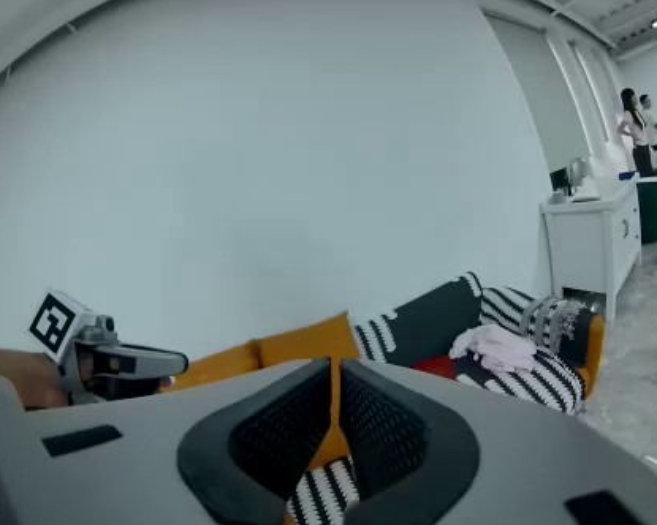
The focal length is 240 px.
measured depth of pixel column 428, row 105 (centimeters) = 107.8
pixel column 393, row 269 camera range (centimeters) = 106.6
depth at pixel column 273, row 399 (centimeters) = 7.3
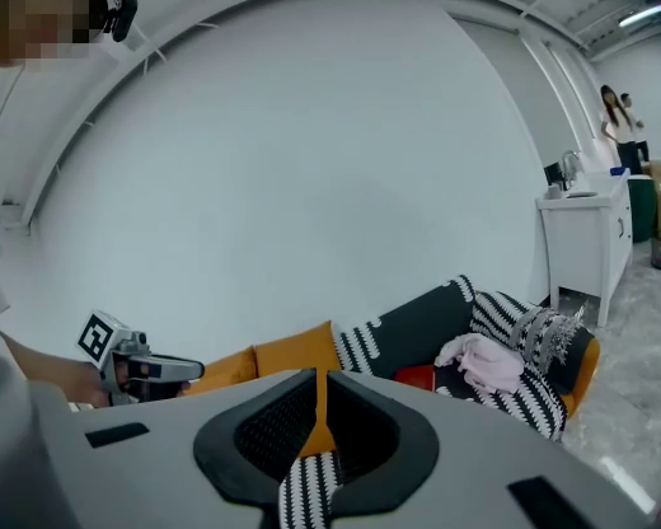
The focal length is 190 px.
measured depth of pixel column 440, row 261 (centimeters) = 86.2
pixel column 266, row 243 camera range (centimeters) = 82.9
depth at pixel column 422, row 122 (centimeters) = 83.1
